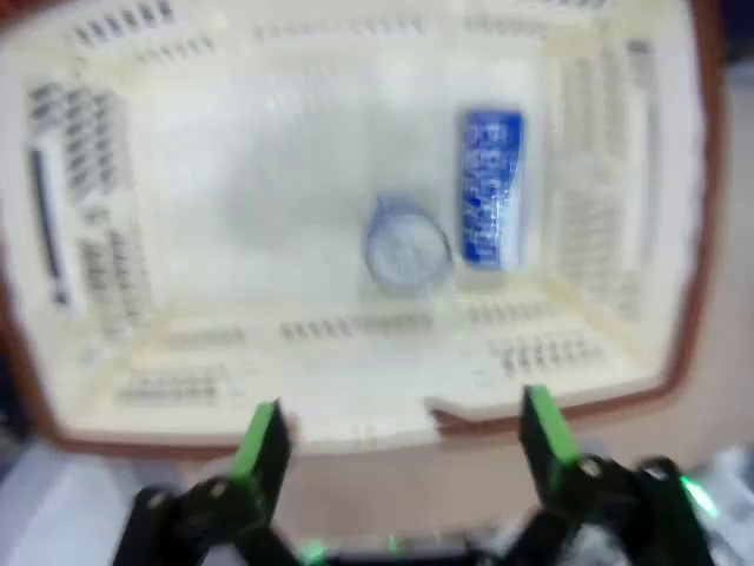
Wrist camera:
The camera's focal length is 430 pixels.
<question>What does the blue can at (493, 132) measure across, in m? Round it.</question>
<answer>0.05 m</answer>
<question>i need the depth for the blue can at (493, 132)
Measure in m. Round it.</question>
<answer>0.31 m</answer>
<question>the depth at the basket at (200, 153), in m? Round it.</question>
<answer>0.34 m</answer>
